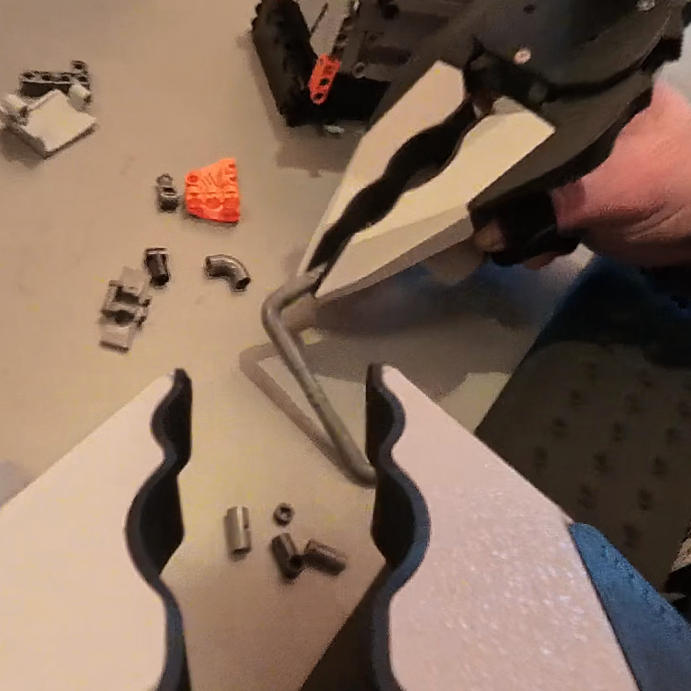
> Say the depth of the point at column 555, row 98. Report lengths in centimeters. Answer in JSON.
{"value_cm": 28}
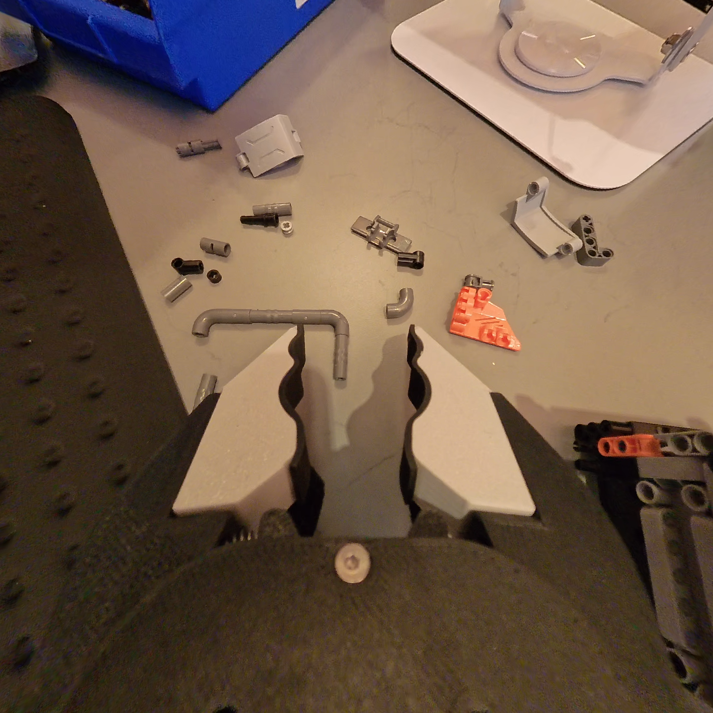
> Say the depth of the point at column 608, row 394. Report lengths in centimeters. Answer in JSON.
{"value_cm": 15}
